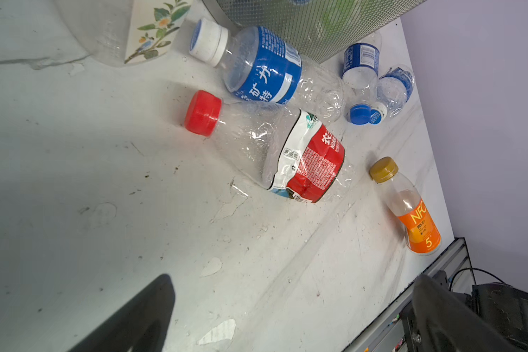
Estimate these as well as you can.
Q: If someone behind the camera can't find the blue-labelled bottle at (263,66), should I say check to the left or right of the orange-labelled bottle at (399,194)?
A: Left
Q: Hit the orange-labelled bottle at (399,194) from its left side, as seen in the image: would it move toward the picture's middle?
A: No
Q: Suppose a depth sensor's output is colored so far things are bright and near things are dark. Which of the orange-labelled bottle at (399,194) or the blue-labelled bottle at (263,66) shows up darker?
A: The blue-labelled bottle
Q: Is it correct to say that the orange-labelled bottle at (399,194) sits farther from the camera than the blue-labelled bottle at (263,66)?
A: Yes
